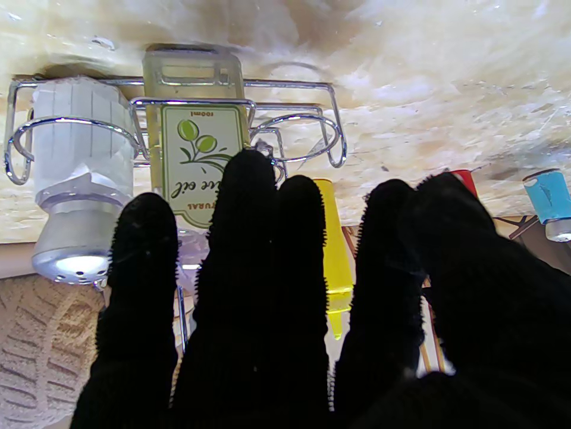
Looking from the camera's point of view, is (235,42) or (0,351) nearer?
(235,42)

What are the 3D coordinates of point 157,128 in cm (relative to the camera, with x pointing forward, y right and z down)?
(13.5, -5.3, -3.5)

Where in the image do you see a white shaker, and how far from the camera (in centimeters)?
(77, 179), 13.8 centimeters

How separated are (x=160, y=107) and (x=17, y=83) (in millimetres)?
79

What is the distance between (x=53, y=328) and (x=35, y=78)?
12.28 inches

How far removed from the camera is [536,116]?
270 millimetres

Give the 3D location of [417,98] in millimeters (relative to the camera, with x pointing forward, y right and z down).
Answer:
(222, 92, -80)

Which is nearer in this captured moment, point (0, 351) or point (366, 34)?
point (366, 34)

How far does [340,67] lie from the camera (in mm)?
182

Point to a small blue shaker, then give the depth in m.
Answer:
(552, 203), 0.417 m

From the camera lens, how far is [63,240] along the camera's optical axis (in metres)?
0.132

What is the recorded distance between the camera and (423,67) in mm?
191

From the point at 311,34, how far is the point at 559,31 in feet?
0.474

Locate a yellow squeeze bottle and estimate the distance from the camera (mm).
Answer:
(333, 250), 319 mm

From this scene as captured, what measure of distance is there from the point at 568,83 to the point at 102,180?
0.309 meters

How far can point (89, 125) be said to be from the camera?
14.6 centimetres

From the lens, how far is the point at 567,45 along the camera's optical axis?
18.8 centimetres

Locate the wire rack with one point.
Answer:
(296,127)

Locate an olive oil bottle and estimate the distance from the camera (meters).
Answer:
(198, 149), 0.135 meters

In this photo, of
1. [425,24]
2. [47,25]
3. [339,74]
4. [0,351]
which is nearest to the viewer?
[47,25]

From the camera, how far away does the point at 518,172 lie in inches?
16.47

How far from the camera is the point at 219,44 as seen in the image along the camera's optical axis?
155mm
